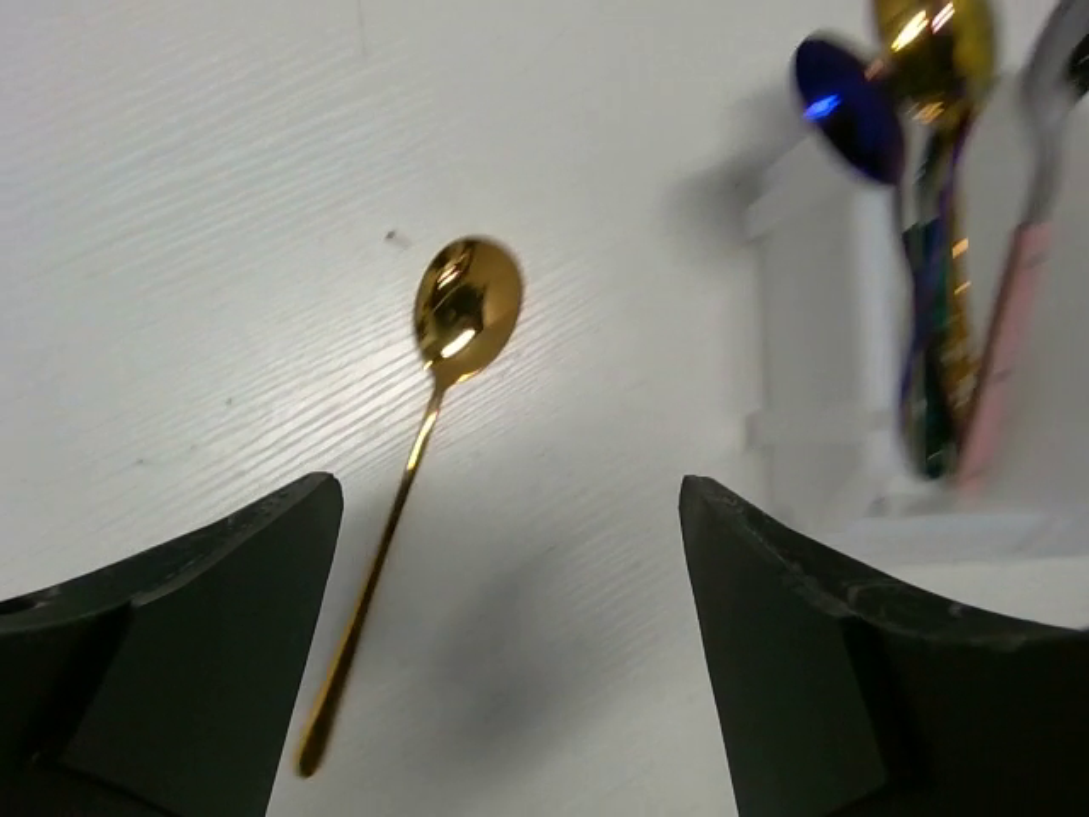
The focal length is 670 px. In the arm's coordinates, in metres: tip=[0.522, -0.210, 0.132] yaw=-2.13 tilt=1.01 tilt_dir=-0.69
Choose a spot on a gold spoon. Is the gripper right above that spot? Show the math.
Gold spoon: pixel (467, 310)
Going straight down, the gripper lands at: (460, 489)
Offset right in the image ≈ -0.001 m
Offset up in the image ≈ 0.066 m
Image right, in the arm's axes = (cos(yaw), sin(yaw)) = (cos(-2.13), sin(-2.13)) = (-0.531, -0.848)
Image up, in the arm's axes = (-sin(yaw), cos(yaw)) = (0.848, -0.531)
Move = offset right * image right + offset up * image up = -0.001 * (-0.531, -0.848) + 0.066 * (0.848, -0.531) = (0.056, -0.034) m
New position = tip + move = (0.522, -0.210) + (0.056, -0.034) = (0.578, -0.244) m
Length of the move = sqrt(0.056^2 + (-0.034)^2) = 0.066 m
Lined up (within 0.02 m)? 0.066 >= 0.02, so no
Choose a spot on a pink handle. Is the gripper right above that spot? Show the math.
Pink handle: pixel (1030, 245)
Going straight down, the gripper lands at: (460, 489)
Offset right in the image ≈ 0.203 m
Offset up in the image ≈ 0.090 m
Image right, in the arm's axes = (cos(yaw), sin(yaw)) = (cos(-2.13), sin(-2.13)) = (-0.531, -0.848)
Image up, in the arm's axes = (-sin(yaw), cos(yaw)) = (0.848, -0.531)
Move = offset right * image right + offset up * image up = 0.203 * (-0.531, -0.848) + 0.090 * (0.848, -0.531) = (-0.031, -0.220) m
New position = tip + move = (0.522, -0.210) + (-0.031, -0.220) = (0.491, -0.430) m
Length of the move = sqrt((-0.031)^2 + (-0.220)^2) = 0.222 m
Lined up (within 0.02 m)? 0.222 >= 0.02, so no
